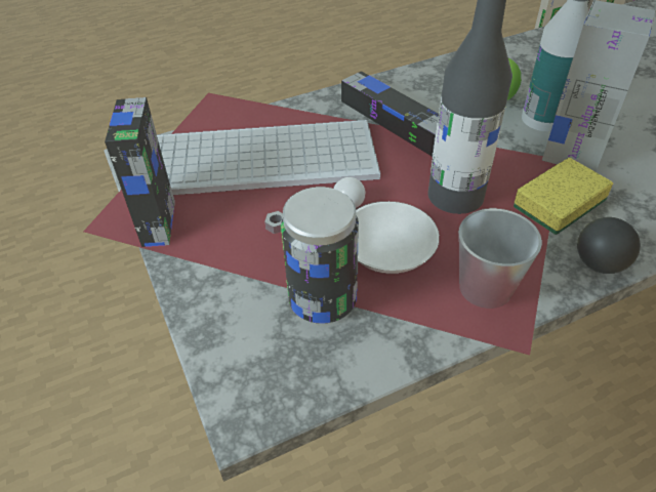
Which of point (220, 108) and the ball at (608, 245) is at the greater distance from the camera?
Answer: point (220, 108)
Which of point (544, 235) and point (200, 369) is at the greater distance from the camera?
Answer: point (544, 235)
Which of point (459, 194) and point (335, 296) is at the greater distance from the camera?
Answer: point (459, 194)
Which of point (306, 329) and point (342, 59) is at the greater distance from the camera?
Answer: point (342, 59)
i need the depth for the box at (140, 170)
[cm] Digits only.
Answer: 67
